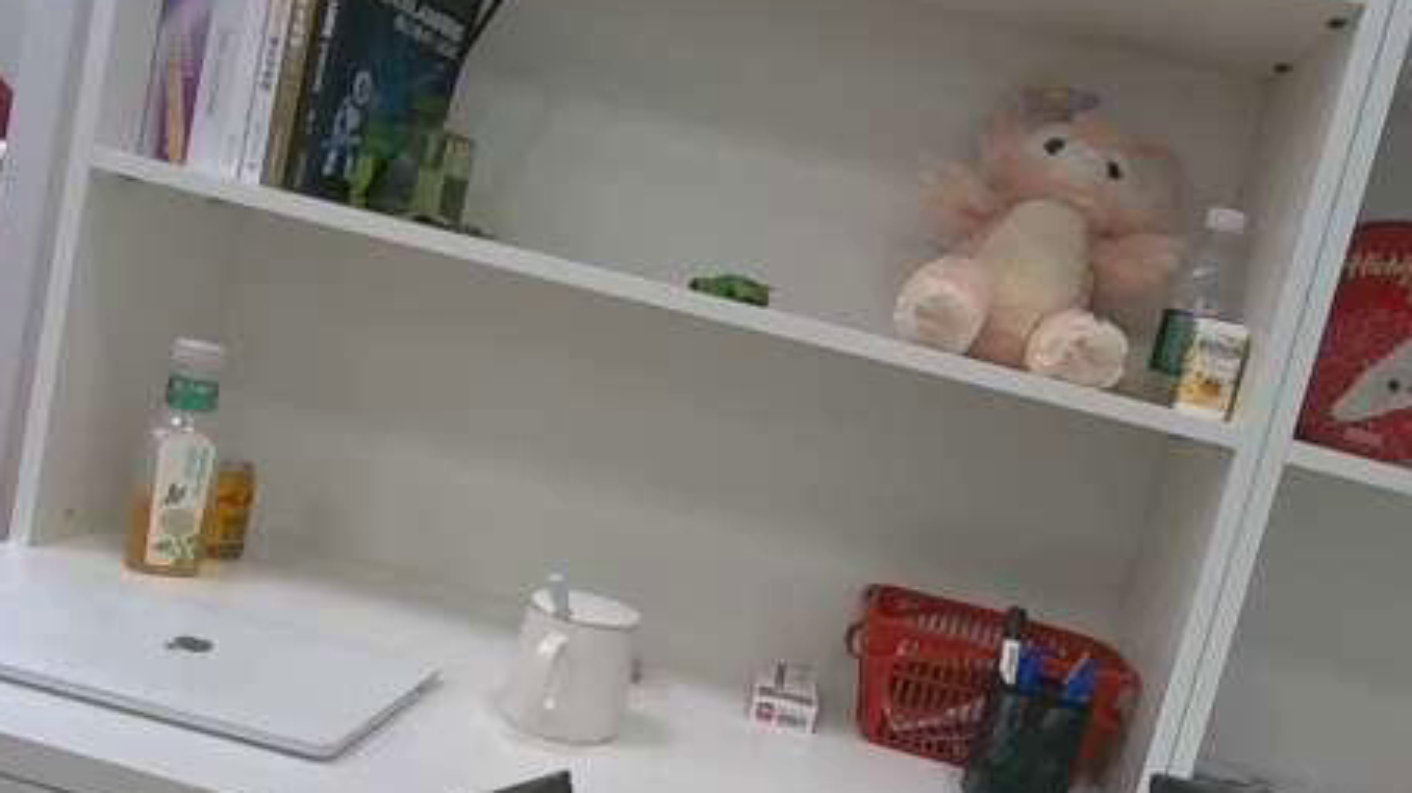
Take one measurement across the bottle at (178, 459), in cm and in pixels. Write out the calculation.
Physical size ≈ 20.4 cm
Edges: (159, 571), (200, 341)
Size in pixels = sqrt((200 - 159)^2 + (571 - 341)^2) = 234 px
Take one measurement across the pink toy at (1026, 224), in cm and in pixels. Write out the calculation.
Physical size ≈ 22.3 cm
Edges: (927, 200), (1175, 262)
Size in pixels = sqrt((1175 - 927)^2 + (262 - 200)^2) = 256 px
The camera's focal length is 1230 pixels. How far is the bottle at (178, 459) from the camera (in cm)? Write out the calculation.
Distance = focal length * physical size / size in pixels = 1230 * 20.4 / 234 = 107.2 cm
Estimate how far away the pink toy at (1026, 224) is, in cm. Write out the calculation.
Distance = focal length * physical size / size in pixels = 1230 * 22.3 / 256 = 107.1 cm
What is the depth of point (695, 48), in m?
1.193
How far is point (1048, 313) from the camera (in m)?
1.050
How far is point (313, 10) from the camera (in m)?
1.030
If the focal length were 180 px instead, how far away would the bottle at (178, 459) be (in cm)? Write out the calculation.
Distance = focal length * physical size / size in pixels = 180 * 20.4 / 234 = 15.7 cm
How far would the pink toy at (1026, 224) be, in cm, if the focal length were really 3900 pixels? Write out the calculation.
Distance = focal length * physical size / size in pixels = 3900 * 22.3 / 256 = 339.7 cm
